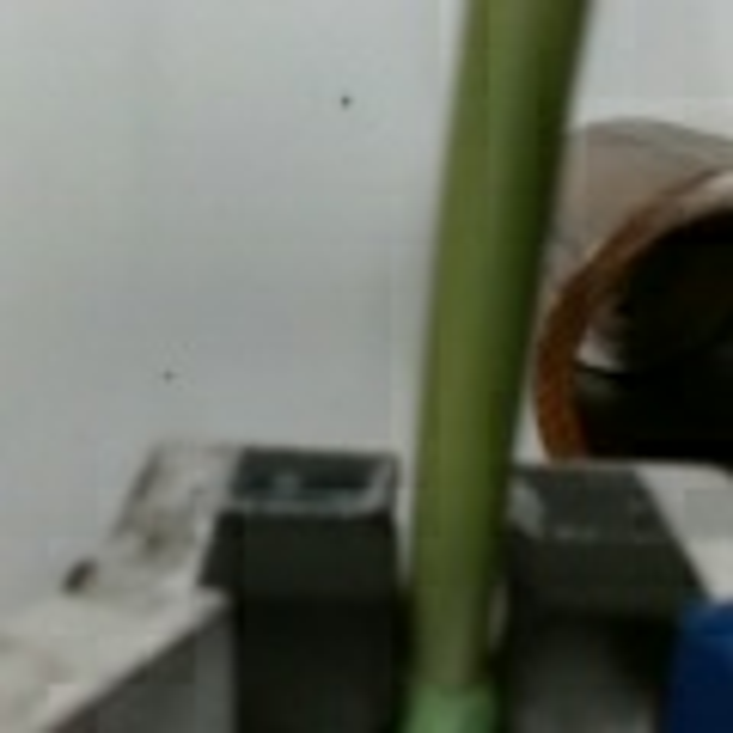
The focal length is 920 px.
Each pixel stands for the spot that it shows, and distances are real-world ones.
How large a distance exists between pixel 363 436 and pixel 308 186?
9.7 centimetres

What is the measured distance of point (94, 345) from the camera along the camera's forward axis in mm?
352

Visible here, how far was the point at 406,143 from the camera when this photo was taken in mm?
323

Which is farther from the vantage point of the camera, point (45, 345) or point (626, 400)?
point (45, 345)

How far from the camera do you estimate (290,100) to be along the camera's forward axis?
0.321 metres

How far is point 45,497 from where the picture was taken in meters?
0.373

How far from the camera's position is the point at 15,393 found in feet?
1.179

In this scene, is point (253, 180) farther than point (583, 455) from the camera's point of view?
Yes

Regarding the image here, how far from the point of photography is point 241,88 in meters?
0.320

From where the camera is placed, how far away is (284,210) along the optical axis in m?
0.332

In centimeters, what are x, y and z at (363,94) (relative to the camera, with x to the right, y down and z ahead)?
(-1.1, -10.3, 31.9)

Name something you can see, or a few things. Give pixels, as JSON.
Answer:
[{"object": "thin green flower stem", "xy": [485, 339]}]

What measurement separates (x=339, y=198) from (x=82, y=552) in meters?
0.179

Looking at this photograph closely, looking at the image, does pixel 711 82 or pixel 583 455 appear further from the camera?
pixel 711 82

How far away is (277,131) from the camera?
32.4 cm

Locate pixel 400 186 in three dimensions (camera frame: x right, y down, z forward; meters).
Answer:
(0.001, -0.074, 0.327)

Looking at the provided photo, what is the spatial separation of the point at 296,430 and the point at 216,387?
1.36 inches

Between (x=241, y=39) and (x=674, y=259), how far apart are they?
0.165 metres
